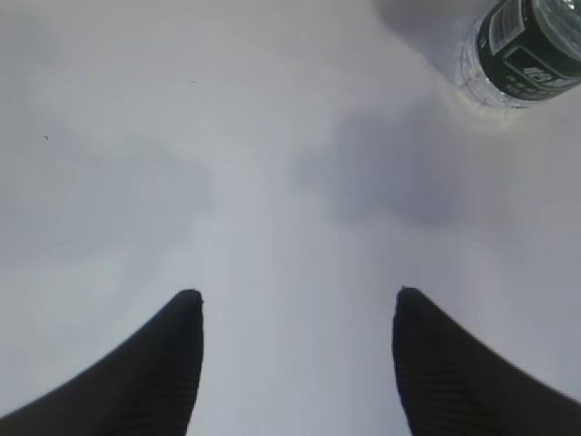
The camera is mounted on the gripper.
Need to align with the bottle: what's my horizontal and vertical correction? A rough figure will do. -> 10 cm right and 6 cm up in the gripper's own frame.
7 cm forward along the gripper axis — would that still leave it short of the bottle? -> Yes.
